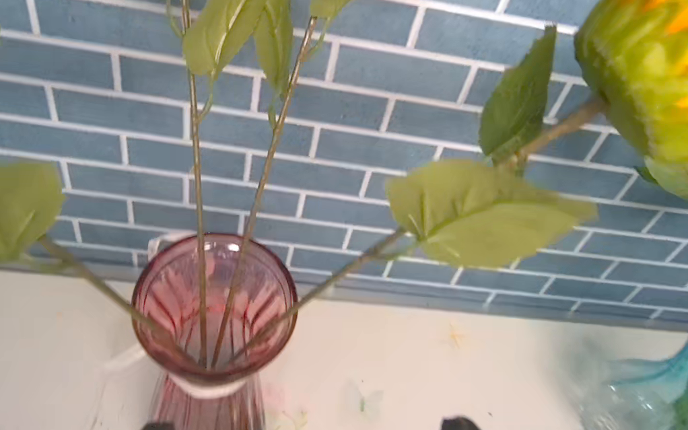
How far from the camera would you say the point at (98,163) is? Report lengths in meters. Reply in plain English. 0.434 metres from the camera.
How far from the camera would you say the plum vase at (209,408) is? Report lengths in meters. Reply in plain English. It's roughly 0.300 metres from the lens.
At what distance from the camera does the point at (85,353) appear? Report lengths in meters. Reply in plain English. Roughly 0.441 metres from the viewpoint.
How much distance separates the camera from the point at (460,121)? Report lengths in meters. Reply in plain English. 0.437 metres.
Which is nearer to the camera, would you say: the point at (552,313) or the point at (431,124)? Reply in plain English. It looks like the point at (431,124) is nearer.
Can you tell how far the point at (454,24) is from the camera? Report lengths in meters. Reply in plain English. Roughly 0.372 metres from the viewpoint.
From this vantage point, how far off is the point at (350,229)? Report lengths in meters. Reply in plain English. Roughly 0.526 metres.
Next, the distance between the point at (350,229) and the plum vase at (209,408). Report lengths in meters. Reply in plain English. It comes to 0.265 metres.
